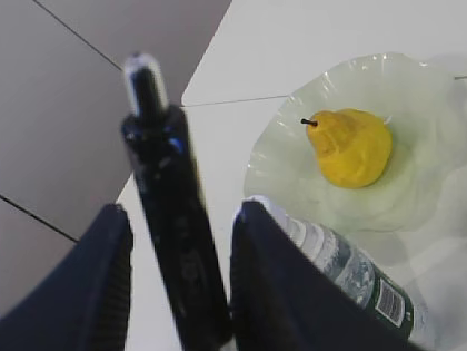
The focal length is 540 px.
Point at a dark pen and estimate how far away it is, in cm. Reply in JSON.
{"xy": [155, 130], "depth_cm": 9.5}
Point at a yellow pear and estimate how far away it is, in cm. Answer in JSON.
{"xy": [350, 140], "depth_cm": 48.9}
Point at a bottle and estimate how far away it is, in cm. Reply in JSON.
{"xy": [346, 264], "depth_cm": 34.7}
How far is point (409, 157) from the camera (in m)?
0.504
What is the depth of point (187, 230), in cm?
10.1
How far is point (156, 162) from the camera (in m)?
0.096
